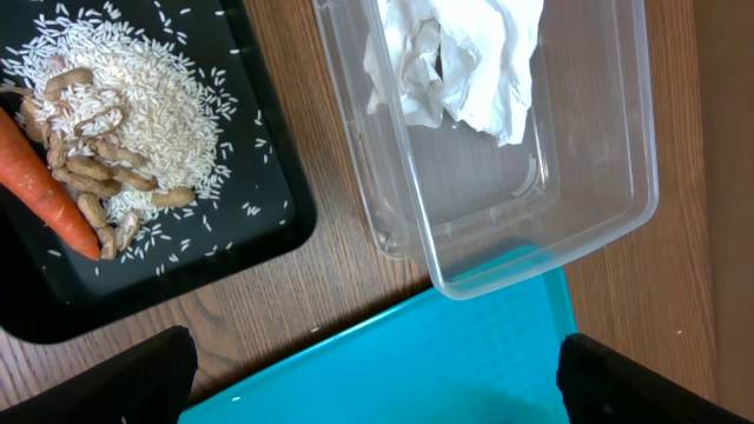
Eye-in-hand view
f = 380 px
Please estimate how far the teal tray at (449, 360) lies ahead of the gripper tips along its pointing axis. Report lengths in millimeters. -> Something like 188 mm.
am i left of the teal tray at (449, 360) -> yes
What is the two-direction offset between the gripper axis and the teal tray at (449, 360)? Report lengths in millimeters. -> Move 66 mm right and 207 mm down.
